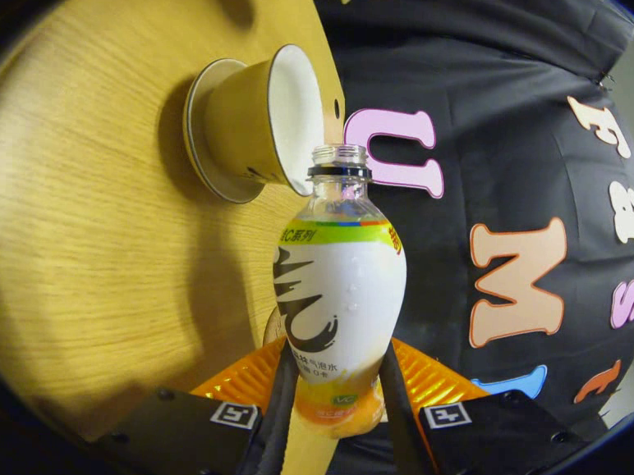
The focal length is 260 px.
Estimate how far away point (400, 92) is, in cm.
80.4
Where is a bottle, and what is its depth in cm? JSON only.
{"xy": [338, 270], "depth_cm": 10.0}
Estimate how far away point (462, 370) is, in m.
0.604
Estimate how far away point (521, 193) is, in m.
0.663
